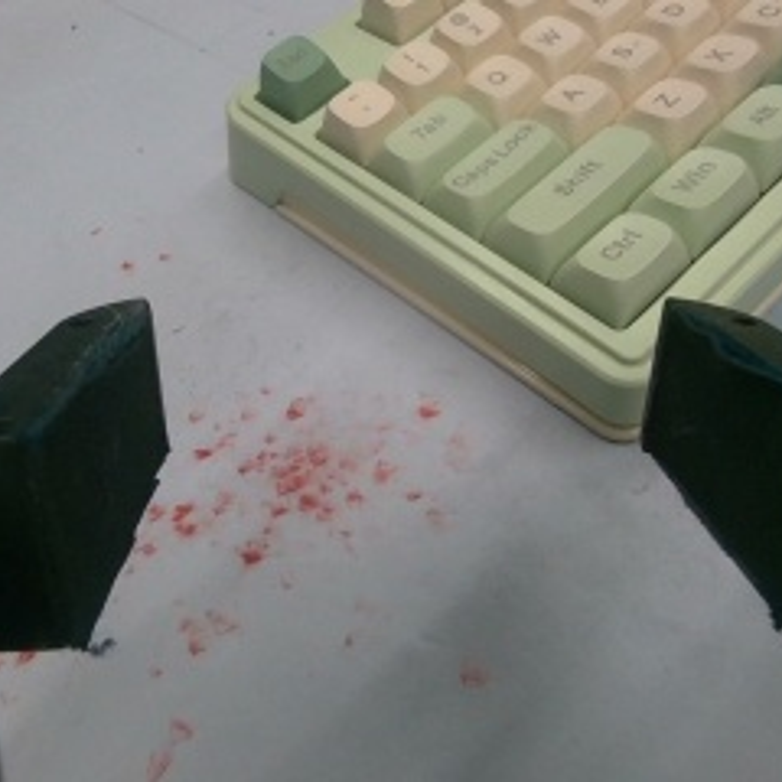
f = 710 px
(1) Any idea how wide the Ctrl key near (630, 262) is? No need to be exact.
Solution: 2 cm.
(2) how far away is the keyboard from the camera in this shot
No need to be exact.
Solution: 15 cm.
(3) Report the depth value at the Ctrl key near (630, 262). No need to be exact.
Solution: 14 cm.
